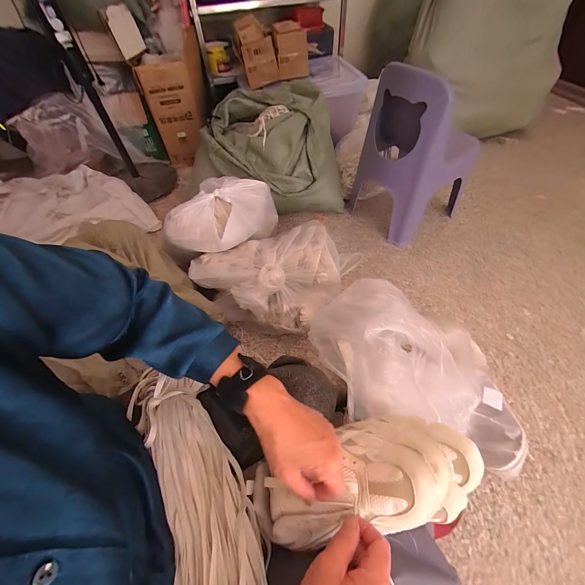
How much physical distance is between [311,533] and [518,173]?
1718 mm

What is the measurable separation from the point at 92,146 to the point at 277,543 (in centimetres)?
193.9

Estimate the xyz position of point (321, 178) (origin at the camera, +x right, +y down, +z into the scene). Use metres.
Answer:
(0.120, -0.472, 1.143)

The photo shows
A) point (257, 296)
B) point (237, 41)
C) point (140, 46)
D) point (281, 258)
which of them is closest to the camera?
point (257, 296)

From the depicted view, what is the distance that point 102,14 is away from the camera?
133.3cm

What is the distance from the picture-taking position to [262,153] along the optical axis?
1100mm

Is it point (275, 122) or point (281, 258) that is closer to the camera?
point (281, 258)

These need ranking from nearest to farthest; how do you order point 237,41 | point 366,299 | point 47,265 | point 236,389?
point 47,265, point 236,389, point 366,299, point 237,41

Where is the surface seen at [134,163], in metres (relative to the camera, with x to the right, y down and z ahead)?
(-0.928, -0.760, 1.632)

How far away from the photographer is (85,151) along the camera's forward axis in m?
1.480

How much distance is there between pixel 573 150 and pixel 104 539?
221.1cm

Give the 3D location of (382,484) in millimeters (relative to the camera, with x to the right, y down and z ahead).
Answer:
(103, 220, 316)

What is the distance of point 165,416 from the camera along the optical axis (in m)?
0.367

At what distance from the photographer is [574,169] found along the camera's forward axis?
1.371 metres

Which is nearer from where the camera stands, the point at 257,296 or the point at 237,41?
the point at 257,296

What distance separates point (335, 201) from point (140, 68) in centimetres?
113.0

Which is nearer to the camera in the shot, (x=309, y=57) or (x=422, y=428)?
(x=422, y=428)

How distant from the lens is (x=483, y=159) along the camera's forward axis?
1.376 m

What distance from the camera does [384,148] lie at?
1.166 m

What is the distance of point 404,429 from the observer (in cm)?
39.3

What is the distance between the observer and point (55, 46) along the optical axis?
48.17 inches

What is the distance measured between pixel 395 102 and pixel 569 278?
0.906 metres

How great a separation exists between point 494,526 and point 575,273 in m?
0.948
